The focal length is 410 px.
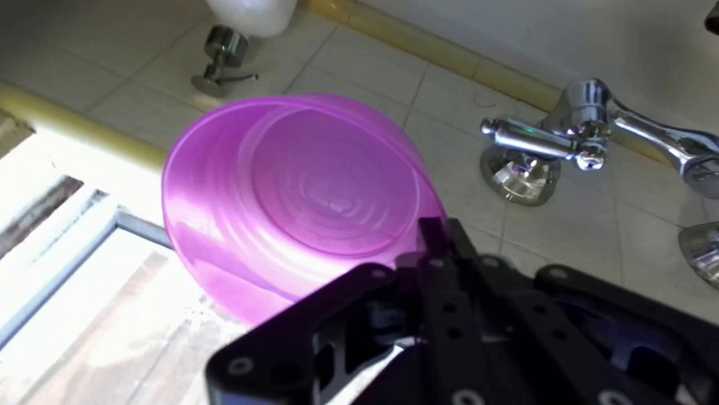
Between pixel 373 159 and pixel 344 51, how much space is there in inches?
11.12

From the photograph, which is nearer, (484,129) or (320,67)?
(484,129)

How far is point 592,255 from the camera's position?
0.357 m

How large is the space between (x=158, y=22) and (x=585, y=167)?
0.386 m

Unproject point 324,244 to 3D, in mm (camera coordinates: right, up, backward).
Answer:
(-19, -20, -204)

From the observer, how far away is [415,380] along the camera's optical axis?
83 mm

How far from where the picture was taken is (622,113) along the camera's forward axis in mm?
306

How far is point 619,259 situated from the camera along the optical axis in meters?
0.363

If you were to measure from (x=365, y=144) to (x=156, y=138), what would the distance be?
20.7 centimetres

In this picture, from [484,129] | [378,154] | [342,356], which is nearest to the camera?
[342,356]

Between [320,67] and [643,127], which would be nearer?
[643,127]

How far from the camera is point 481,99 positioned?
44.3 centimetres

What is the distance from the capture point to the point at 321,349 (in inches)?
3.81

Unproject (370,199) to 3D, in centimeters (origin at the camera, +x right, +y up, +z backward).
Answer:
(0.4, 0.2, -19.3)

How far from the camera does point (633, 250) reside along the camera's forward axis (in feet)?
1.232

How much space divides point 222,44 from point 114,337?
420mm

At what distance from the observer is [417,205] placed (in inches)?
7.21
